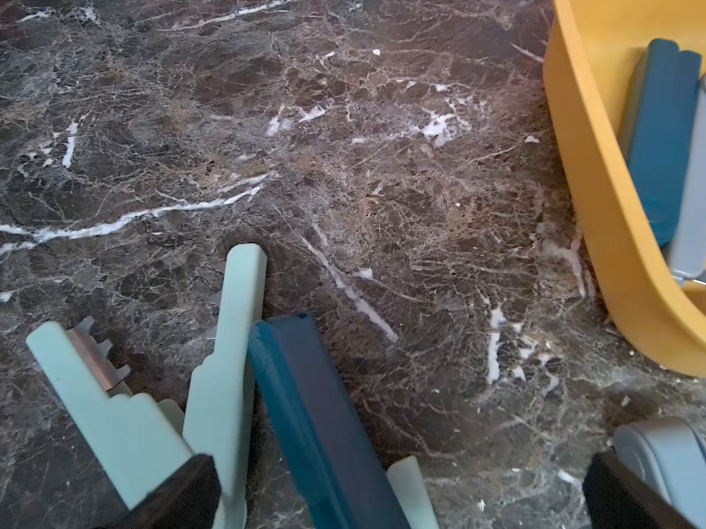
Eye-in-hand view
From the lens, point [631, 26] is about 24.2 cm away.
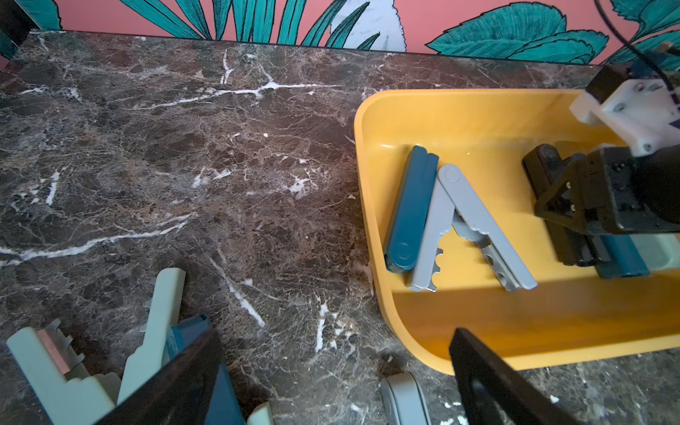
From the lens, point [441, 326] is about 22.8 cm away.
